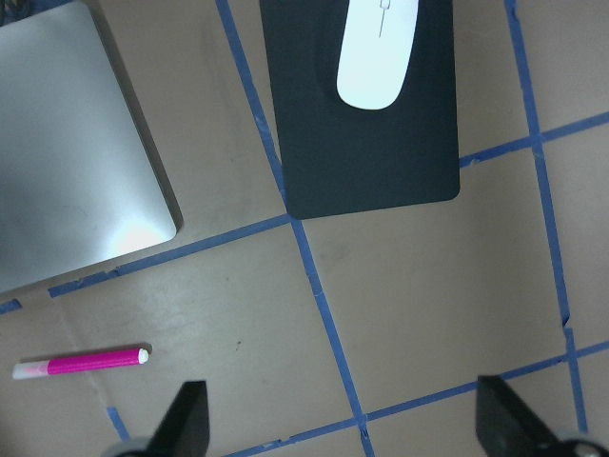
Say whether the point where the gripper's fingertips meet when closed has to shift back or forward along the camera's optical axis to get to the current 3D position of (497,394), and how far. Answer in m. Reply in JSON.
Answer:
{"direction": "back", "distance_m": 0.030}

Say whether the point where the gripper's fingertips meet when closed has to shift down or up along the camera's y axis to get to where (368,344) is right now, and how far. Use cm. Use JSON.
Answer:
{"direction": "down", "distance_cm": 6.3}

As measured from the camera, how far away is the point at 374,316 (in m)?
0.455

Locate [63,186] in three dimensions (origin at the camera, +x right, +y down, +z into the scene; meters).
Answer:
(-0.220, -0.038, 0.400)

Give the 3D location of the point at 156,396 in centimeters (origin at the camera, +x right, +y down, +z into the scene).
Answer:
(-15.8, 17.8, 46.7)

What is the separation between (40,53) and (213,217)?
0.199 m

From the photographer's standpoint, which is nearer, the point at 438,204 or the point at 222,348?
the point at 438,204

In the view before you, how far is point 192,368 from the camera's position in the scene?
1.511ft

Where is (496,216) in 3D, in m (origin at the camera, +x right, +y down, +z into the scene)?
(0.186, -0.012, 0.433)

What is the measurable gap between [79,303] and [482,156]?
41.7 cm

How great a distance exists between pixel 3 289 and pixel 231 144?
0.261 meters

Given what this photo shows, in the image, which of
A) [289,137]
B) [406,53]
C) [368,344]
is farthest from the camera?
[368,344]

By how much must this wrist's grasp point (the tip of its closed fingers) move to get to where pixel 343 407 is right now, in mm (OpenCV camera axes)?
(29, 136, 320)

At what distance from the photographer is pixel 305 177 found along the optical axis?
0.415 metres

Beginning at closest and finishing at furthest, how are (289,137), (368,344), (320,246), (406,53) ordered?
(406,53) → (289,137) → (320,246) → (368,344)

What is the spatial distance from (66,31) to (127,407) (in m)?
0.369

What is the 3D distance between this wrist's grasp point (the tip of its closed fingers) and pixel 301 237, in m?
0.275

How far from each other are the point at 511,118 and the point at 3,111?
17.86 inches

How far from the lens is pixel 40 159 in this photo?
0.393m

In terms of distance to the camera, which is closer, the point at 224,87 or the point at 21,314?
the point at 224,87

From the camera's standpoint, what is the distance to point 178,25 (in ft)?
1.237

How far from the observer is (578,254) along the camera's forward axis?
1.467 ft

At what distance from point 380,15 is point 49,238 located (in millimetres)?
356

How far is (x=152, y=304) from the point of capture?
441 mm

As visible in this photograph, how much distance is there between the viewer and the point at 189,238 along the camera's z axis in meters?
0.425

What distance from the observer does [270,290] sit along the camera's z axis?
0.443 meters

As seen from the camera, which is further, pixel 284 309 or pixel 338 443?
pixel 338 443
